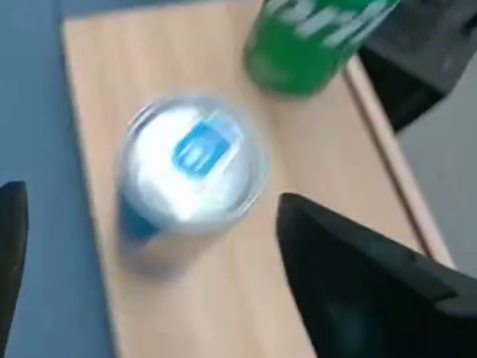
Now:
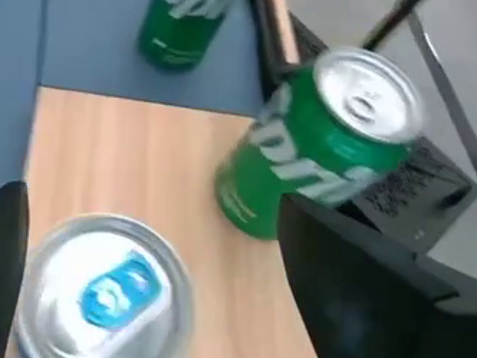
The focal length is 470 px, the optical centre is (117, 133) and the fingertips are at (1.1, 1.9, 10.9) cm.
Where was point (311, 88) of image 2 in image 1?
out of view
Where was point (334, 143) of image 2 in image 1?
out of view
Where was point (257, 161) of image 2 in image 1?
[278, 30]
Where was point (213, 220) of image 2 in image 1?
[252, 93]
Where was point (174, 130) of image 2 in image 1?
[195, 26]
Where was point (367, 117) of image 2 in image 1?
out of view
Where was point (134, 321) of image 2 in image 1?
[219, 162]
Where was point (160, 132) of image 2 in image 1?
[182, 32]
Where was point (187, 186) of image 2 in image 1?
[221, 71]
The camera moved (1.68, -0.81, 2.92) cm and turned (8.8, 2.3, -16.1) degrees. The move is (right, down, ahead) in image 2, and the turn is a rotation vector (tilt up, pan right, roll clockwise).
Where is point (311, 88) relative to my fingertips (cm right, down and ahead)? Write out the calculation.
In image 1: out of view, so can't triangulate
Depth by eye: about 21.6 cm
Right of the camera = (x - centre x) * depth / focal length = (311 - 117) * 21.6 / 470 = 8.9 cm
Down from the camera = (y - centre y) * depth / focal length = (88 - 133) * 21.6 / 470 = -2.1 cm
Offset = (right, down, depth) - fingertips = (8.9, -2.1, 21.6) - (1.1, 1.9, 10.9) = (7.8, -4.0, 10.7) cm
Is that point where the fingertips would close? no
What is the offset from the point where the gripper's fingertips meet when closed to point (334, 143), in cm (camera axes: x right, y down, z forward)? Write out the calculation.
In image 1: out of view, so can't triangulate
Depth by eye: about 21.2 cm
Right of the camera = (x - centre x) * depth / focal length = (334 - 117) * 21.2 / 470 = 9.8 cm
Down from the camera = (y - centre y) * depth / focal length = (143 - 133) * 21.2 / 470 = 0.5 cm
Offset = (right, down, depth) - fingertips = (9.8, 0.5, 21.2) - (1.1, 1.9, 10.9) = (8.7, -1.4, 10.3) cm
Is that point where the fingertips would close? no
